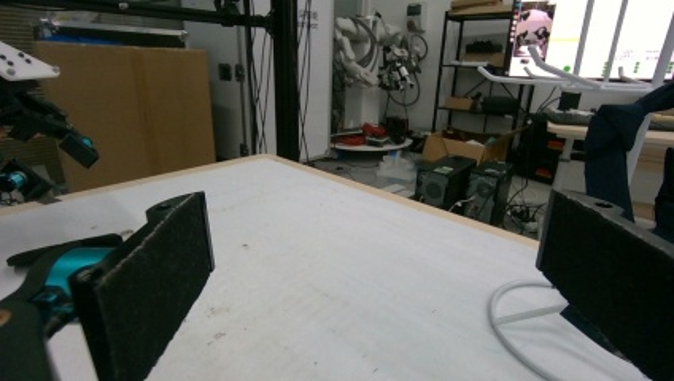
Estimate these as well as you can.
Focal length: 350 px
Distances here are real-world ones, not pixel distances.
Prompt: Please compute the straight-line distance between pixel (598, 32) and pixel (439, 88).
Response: approximately 1.88 m

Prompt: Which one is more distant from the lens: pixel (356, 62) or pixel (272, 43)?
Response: pixel (356, 62)

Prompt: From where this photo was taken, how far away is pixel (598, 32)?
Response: approximately 1.37 m

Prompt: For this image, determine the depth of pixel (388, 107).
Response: approximately 3.73 m

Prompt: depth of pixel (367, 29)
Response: approximately 2.96 m

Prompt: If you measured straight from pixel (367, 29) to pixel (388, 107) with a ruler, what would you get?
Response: approximately 0.96 m

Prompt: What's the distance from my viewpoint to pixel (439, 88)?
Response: approximately 3.22 m

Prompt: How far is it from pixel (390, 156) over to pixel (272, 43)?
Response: approximately 1.72 m

